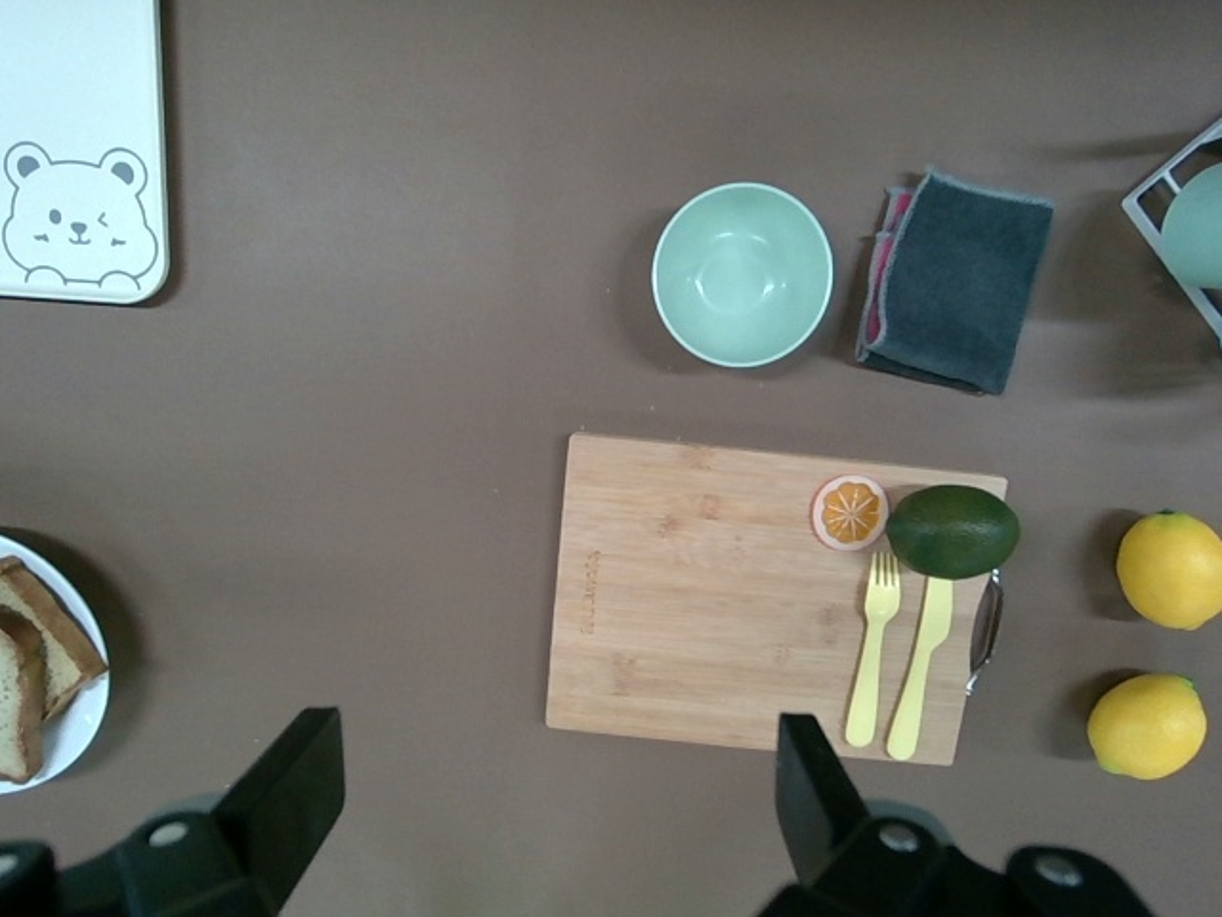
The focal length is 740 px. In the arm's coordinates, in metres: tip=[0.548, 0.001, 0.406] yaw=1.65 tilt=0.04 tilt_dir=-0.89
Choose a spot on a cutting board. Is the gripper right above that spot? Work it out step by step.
Cutting board: pixel (707, 619)
Spot straight below the gripper: (615, 467)
Offset right in the image ≈ 0.071 m
Offset up in the image ≈ -0.120 m
Image right, in the arm's axes = (cos(yaw), sin(yaw)) = (cos(1.65), sin(1.65)) = (-0.079, 0.997)
Image up, in the arm's axes = (-sin(yaw), cos(yaw)) = (-0.997, -0.079)
Move = offset right × image right + offset up × image up = 0.071 × (-0.079, 0.997) + (-0.120) × (-0.997, -0.079) = (0.114, 0.080) m
Target = tip + move = (0.548, 0.001) + (0.114, 0.080) = (0.662, 0.081) m
Length of the move = √(0.114² + 0.080²) = 0.139 m
Lined up (within 0.02 m)? 0.139 ≥ 0.02, so no
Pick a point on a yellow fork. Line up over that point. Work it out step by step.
Yellow fork: pixel (884, 568)
Spot straight below the gripper: (615, 467)
Offset right in the image ≈ 0.203 m
Offset up in the image ≈ -0.076 m
Image right, in the arm's axes = (cos(yaw), sin(yaw)) = (cos(1.65), sin(1.65)) = (-0.079, 0.997)
Image up, in the arm's axes = (-sin(yaw), cos(yaw)) = (-0.997, -0.079)
Move = offset right × image right + offset up × image up = 0.203 × (-0.079, 0.997) + (-0.076) × (-0.997, -0.079) = (0.060, 0.208) m
Target = tip + move = (0.548, 0.001) + (0.060, 0.208) = (0.608, 0.209) m
Length of the move = √(0.060² + 0.208²) = 0.216 m
Lined up to begin with (within 0.02 m)? 0.216 ≥ 0.02, so no
